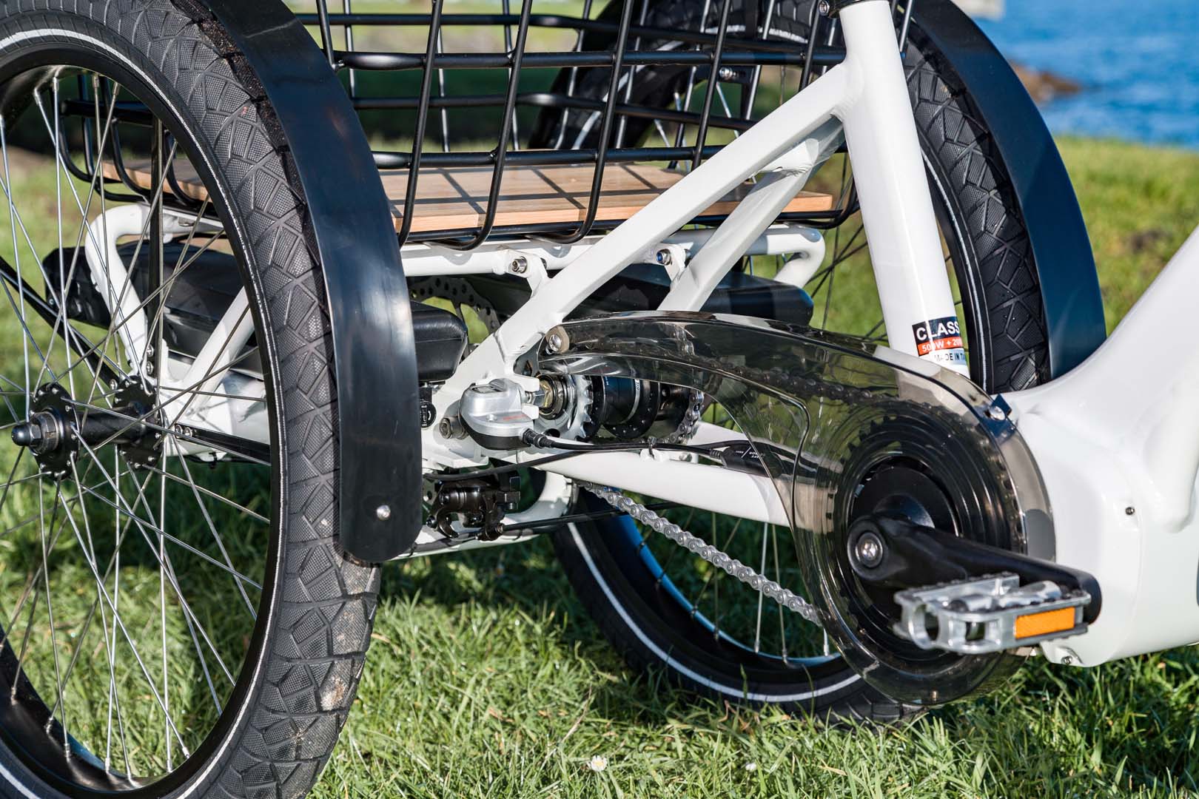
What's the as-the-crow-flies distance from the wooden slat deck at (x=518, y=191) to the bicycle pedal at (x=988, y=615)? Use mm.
570 millimetres.

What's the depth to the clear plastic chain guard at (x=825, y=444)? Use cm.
131.3 centimetres.

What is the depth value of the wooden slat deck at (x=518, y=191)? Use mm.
1556 millimetres.

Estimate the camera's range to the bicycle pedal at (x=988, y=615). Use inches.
46.1 inches.

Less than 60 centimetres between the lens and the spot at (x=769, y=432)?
No.

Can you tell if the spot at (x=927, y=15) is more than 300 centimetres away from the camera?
No.

